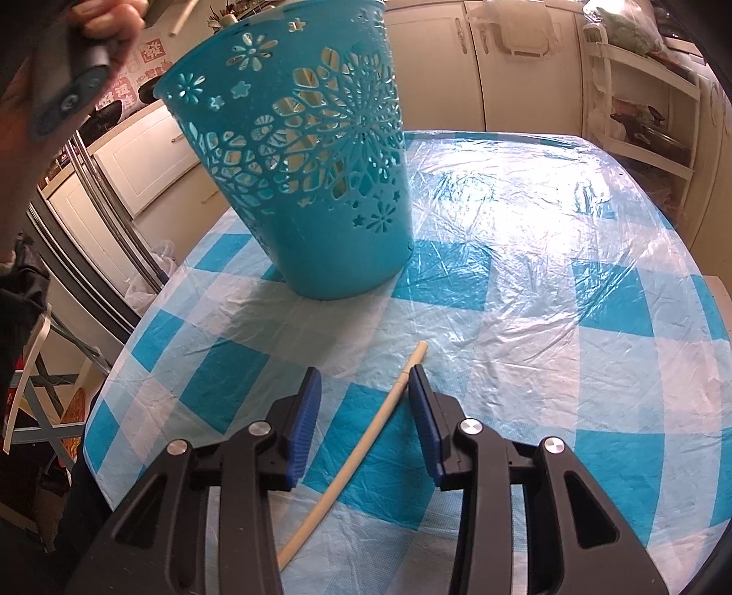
(1) Which of these is closer to the viewer: the spot at pixel (429, 264) or the spot at pixel (243, 461)? Answer in JSON.
Solution: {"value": "spot at pixel (243, 461)"}
(2) Estimate depth: the spot at pixel (362, 396). Give it in mm. Answer in JSON.
Solution: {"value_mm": 131}
(3) For the spot at pixel (526, 295) and the spot at pixel (263, 113), how much farther from the camera is the first in mm? Answer in JSON.
Solution: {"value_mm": 58}
(4) How distant is the spot at pixel (263, 113) from the spot at pixel (464, 92) in mm? Answer in JSON.
Solution: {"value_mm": 1000}
(5) Tell me how far into the scene the spot at pixel (464, 92) sits, measured from the camera. Give it in mm. Answer in JSON.
Solution: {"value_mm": 721}
